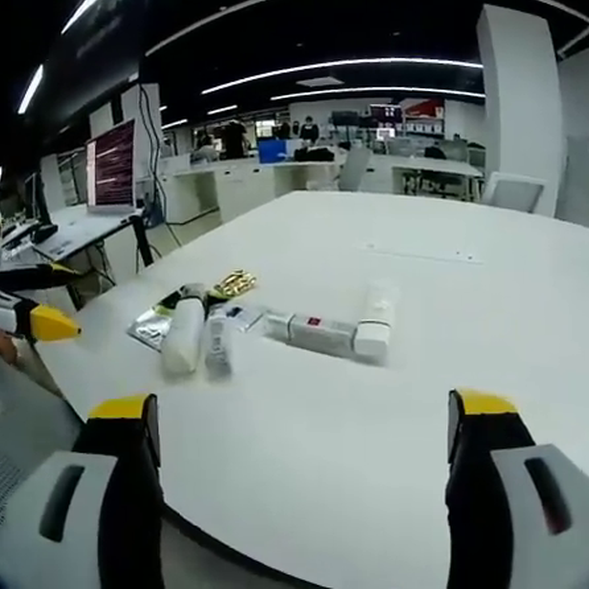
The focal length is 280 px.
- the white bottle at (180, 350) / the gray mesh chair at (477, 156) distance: 4445 mm
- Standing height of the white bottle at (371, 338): 30 mm
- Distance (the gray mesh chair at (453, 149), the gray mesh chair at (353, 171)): 2015 mm
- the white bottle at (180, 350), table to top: 41 mm
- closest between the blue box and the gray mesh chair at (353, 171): the gray mesh chair
